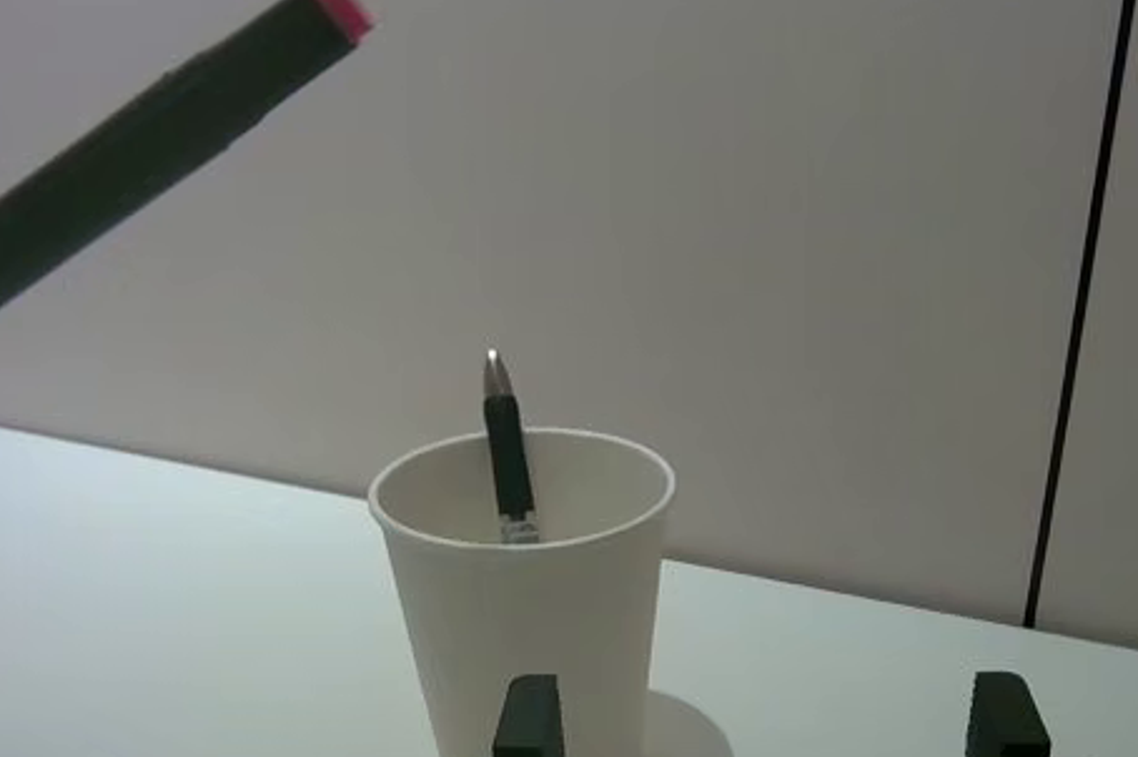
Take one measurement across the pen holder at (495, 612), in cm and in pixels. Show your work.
Actual size ≈ 7.2 cm
Edge pixels: (404, 615), (650, 646)
Size in pixels = √((650 - 404)² + (646 - 615)²) = 248 px
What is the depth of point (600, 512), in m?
0.33
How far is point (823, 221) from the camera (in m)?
0.41
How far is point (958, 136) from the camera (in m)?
0.38
